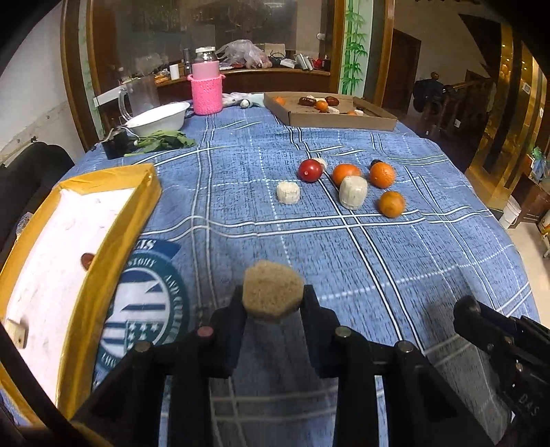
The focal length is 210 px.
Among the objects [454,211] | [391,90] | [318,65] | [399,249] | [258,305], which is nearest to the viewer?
[258,305]

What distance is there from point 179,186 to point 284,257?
162 millimetres

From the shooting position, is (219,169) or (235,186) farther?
(219,169)

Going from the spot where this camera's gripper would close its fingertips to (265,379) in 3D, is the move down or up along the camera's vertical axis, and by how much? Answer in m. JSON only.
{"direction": "down", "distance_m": 0.057}

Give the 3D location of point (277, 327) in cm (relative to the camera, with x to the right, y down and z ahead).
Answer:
(0.3, 6.4, 13.9)

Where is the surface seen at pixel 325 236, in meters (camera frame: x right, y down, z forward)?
(0.050, -0.001, 0.199)

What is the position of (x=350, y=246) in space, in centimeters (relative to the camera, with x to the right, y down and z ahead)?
(7.3, 0.9, 19.1)

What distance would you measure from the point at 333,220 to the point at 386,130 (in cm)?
40.1

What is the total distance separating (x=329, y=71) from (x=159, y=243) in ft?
3.29

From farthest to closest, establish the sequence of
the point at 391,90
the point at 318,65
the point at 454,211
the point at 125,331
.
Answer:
the point at 391,90, the point at 318,65, the point at 454,211, the point at 125,331

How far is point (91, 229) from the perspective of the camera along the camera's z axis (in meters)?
0.20

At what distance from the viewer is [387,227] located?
208 mm

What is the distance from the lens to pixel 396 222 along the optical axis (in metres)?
0.21

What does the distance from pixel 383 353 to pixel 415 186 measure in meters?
0.29

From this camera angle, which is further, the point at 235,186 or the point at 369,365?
the point at 235,186

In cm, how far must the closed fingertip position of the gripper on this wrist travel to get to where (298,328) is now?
3.6

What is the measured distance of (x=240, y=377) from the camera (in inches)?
4.51

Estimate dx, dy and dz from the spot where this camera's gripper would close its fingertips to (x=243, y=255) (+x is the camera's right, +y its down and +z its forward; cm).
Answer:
(-2.5, -1.9, 4.9)

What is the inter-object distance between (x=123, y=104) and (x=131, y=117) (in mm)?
55

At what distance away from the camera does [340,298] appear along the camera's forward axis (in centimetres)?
15.5

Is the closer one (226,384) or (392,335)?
(226,384)

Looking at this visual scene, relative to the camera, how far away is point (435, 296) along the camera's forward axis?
150 mm

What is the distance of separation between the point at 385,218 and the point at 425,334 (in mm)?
136

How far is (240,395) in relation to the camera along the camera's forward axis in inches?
4.18

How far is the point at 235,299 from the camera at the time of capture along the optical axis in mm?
100

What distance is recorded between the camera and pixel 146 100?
0.38 meters

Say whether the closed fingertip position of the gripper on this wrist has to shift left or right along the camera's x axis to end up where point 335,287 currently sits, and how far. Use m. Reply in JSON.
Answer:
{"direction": "right", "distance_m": 0.050}
